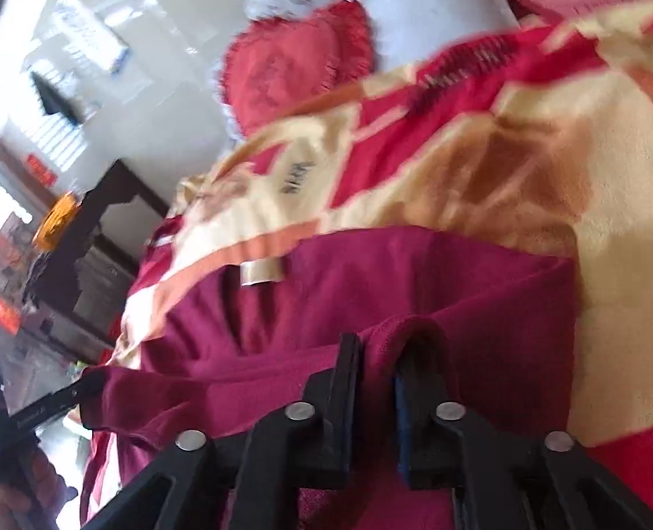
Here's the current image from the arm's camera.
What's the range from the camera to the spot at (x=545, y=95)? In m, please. 0.20 m
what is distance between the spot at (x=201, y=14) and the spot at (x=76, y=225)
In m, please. 1.06 m
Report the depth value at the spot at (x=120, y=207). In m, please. 1.83 m
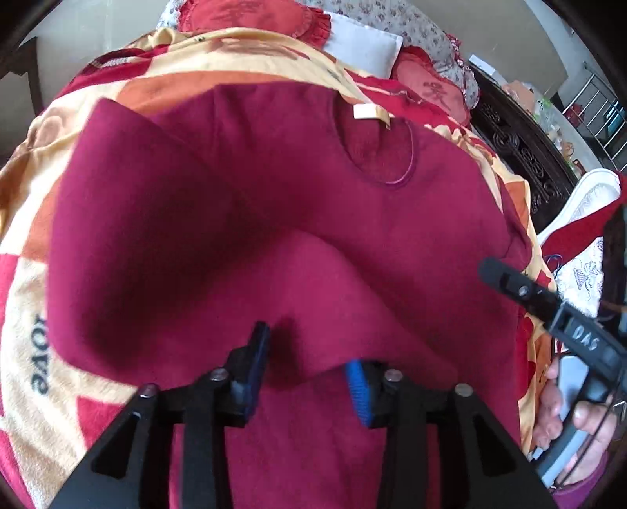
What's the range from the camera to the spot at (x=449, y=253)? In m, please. 0.21 m
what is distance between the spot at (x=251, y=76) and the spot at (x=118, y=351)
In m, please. 0.28 m
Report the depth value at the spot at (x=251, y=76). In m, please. 0.20 m
